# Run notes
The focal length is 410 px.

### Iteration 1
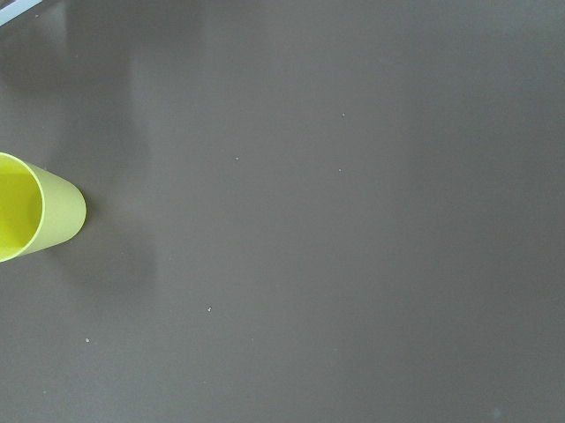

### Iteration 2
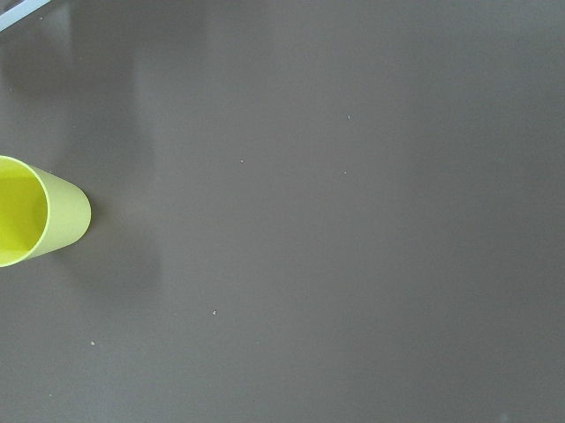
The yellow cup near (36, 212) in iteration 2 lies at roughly 35.4 centimeters from the camera.
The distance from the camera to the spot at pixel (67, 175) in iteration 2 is 36.0 centimeters.
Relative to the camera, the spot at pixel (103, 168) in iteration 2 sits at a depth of 36.0 centimeters.
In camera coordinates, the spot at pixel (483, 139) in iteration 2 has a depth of 35.7 centimeters.
